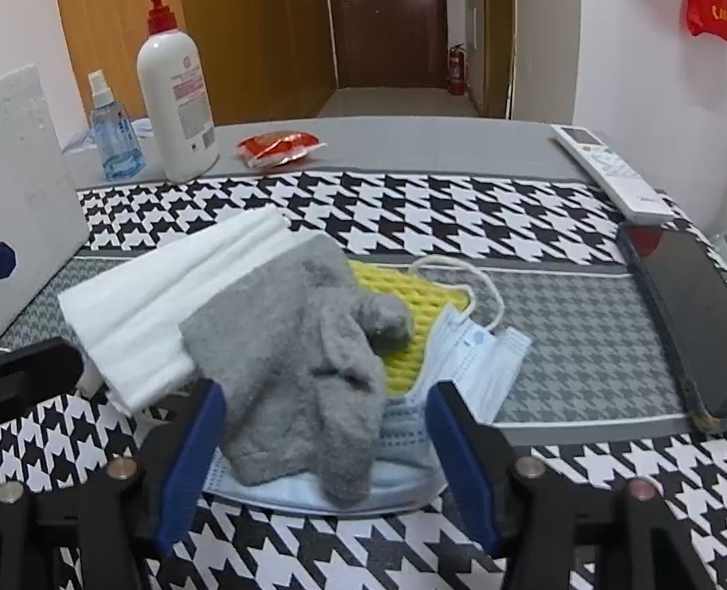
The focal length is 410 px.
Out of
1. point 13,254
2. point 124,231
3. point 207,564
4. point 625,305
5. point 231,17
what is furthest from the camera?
point 231,17

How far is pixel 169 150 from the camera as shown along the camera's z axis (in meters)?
0.33

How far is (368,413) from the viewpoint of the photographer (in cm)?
12.0

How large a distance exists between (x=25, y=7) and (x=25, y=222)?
4.988 ft

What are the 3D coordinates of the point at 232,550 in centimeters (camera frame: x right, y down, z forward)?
(-4.5, 9.3, 12.2)

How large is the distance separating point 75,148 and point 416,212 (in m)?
1.58

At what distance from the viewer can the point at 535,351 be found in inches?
7.37

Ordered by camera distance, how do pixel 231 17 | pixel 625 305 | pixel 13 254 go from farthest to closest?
pixel 231 17 → pixel 625 305 → pixel 13 254

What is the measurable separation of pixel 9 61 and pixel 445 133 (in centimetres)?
152.4

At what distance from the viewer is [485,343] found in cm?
16.7

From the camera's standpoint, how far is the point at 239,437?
127 millimetres

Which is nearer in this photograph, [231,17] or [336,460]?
[336,460]

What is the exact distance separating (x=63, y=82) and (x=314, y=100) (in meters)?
1.98

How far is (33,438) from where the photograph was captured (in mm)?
149

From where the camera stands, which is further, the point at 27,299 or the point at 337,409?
the point at 27,299

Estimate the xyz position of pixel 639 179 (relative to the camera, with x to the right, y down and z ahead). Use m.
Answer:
(0.245, -0.097, 0.289)

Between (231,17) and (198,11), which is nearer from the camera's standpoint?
(198,11)

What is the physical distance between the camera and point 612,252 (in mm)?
244

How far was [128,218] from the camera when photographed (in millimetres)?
314

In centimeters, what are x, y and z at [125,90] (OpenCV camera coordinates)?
(-91.4, -80.1, 125.6)

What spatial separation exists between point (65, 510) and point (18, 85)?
29.1 centimetres

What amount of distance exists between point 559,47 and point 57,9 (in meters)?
1.90

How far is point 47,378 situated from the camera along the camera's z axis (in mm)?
92
